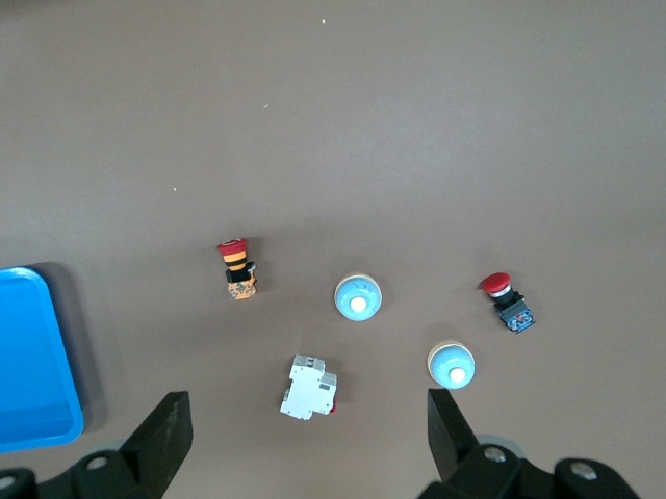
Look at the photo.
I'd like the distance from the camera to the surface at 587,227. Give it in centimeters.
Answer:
Roughly 53.7 centimeters.
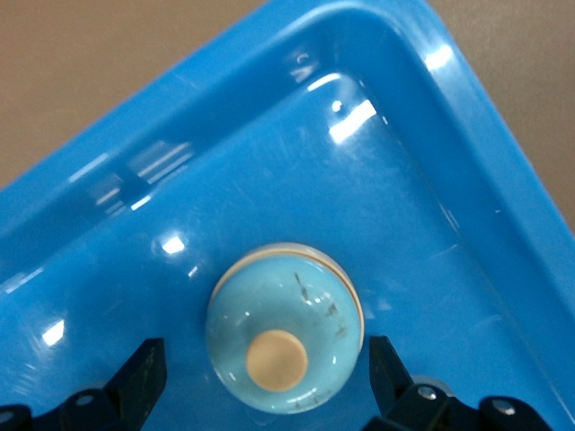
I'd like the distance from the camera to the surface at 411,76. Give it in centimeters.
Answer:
Roughly 12.2 centimeters.
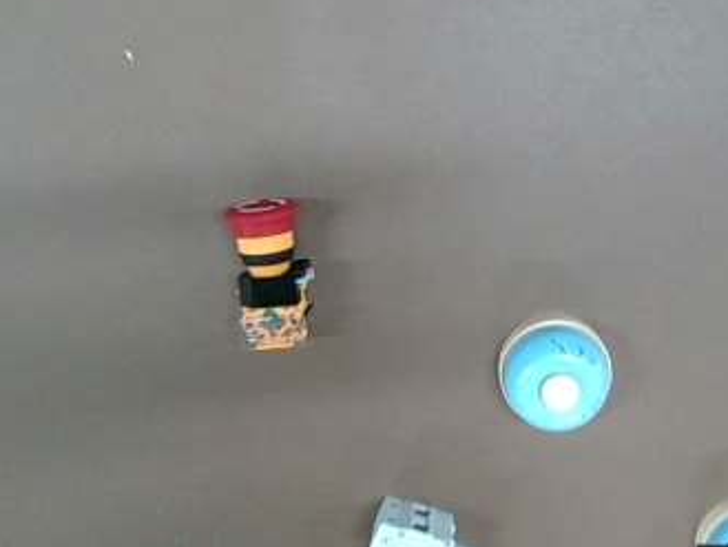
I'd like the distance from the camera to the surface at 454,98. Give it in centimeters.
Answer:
Roughly 46.1 centimeters.
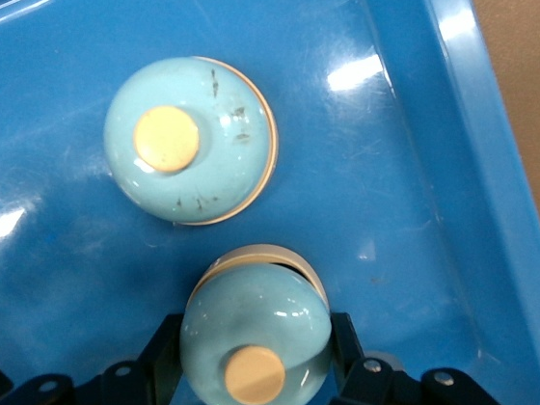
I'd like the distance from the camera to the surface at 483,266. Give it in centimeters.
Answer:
Roughly 14.0 centimeters.
